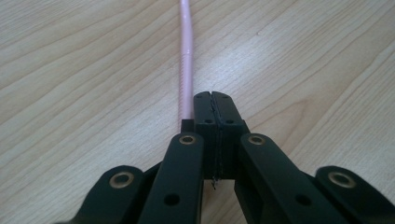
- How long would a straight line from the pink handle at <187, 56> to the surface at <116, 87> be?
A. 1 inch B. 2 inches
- B
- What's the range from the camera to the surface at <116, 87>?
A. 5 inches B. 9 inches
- A
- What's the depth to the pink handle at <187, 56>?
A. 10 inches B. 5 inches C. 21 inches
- B
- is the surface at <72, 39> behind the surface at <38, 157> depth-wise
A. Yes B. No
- A
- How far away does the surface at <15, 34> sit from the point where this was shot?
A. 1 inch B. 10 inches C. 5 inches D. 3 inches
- C
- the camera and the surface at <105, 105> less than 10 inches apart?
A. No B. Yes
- B
